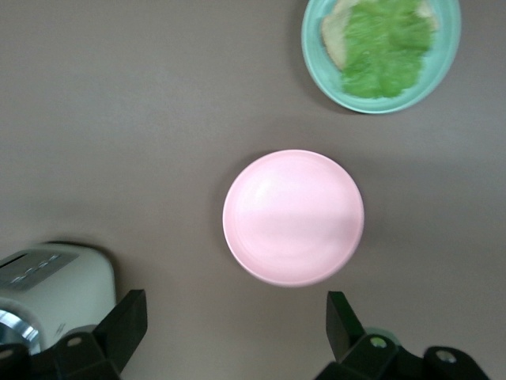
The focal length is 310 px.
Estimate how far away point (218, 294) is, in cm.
48.6
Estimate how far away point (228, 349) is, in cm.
50.3
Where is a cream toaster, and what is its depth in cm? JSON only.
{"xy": [49, 278], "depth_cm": 36.4}
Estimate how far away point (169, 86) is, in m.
0.426
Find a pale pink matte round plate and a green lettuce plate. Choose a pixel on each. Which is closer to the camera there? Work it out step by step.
Pale pink matte round plate: pixel (293, 218), depth ≈ 45.7 cm
Green lettuce plate: pixel (381, 51), depth ≈ 38.7 cm
Depths: 38.7 < 45.7
Answer: green lettuce plate
